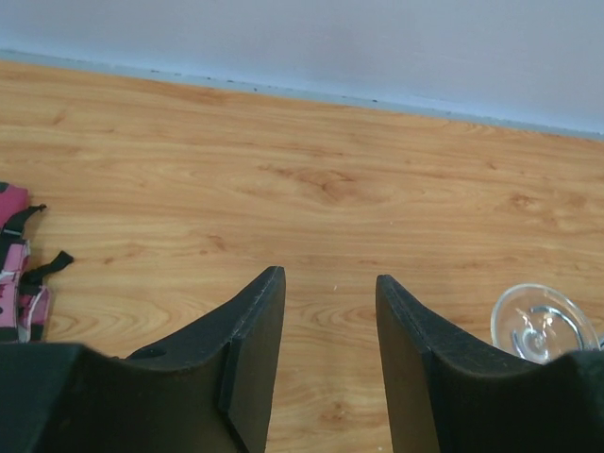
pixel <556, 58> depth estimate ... 23.5 inches.
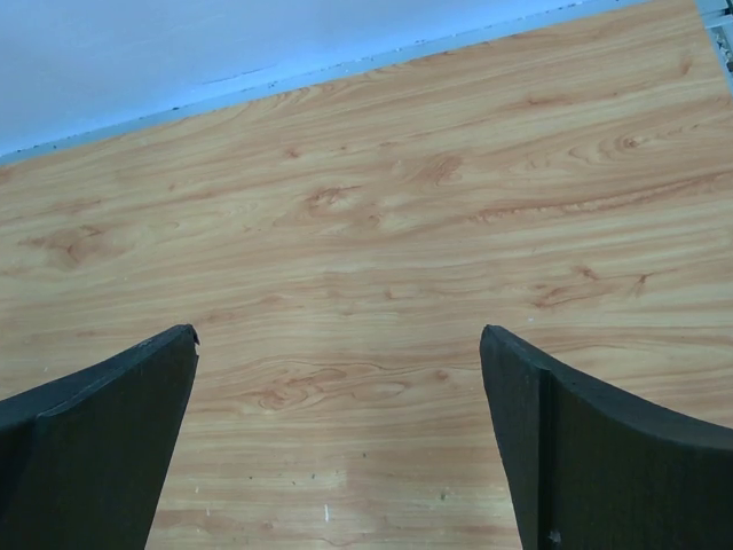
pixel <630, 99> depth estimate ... 17.1 inches.
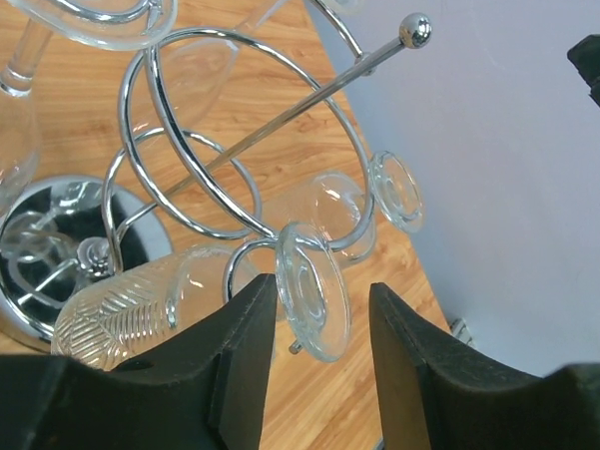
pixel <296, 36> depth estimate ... 28.6 inches.
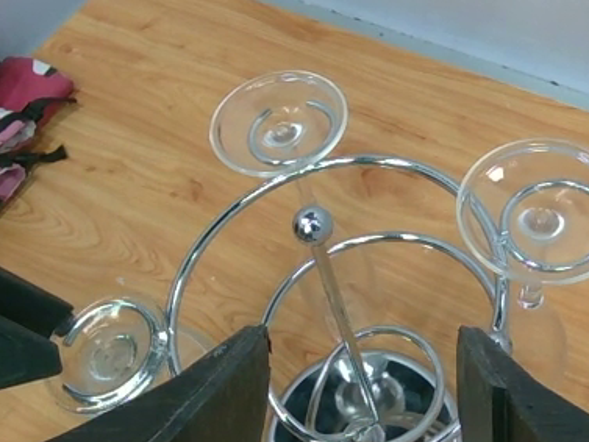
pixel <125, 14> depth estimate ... 31.7 inches.
